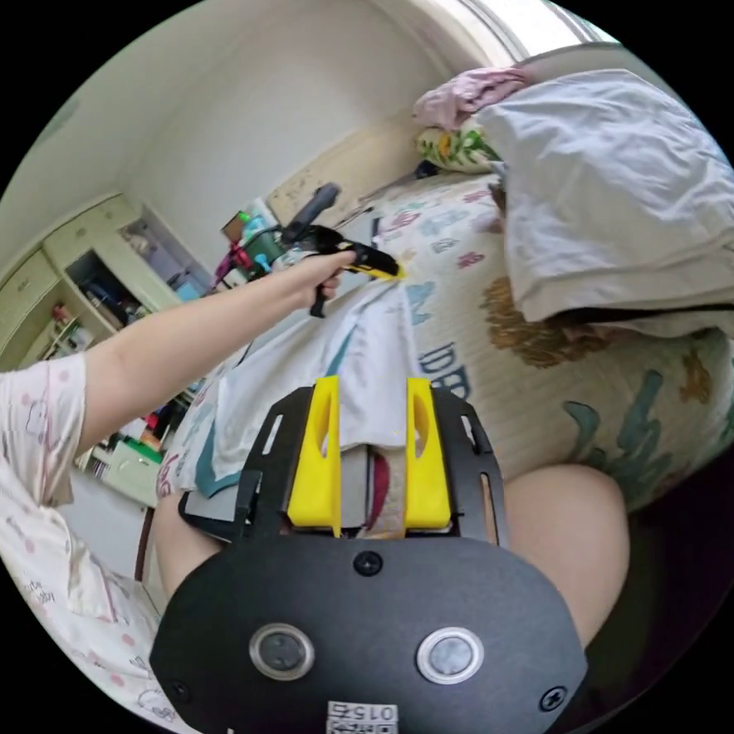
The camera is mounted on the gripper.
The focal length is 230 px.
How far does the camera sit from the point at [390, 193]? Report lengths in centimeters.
220.1 cm.
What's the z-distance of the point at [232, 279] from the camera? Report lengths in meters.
2.809 m.
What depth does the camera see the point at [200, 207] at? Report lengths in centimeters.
242.1 cm.
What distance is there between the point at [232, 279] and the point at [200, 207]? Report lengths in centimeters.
127.3 cm.
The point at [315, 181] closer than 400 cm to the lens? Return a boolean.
True
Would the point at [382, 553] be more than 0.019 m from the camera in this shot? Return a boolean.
True
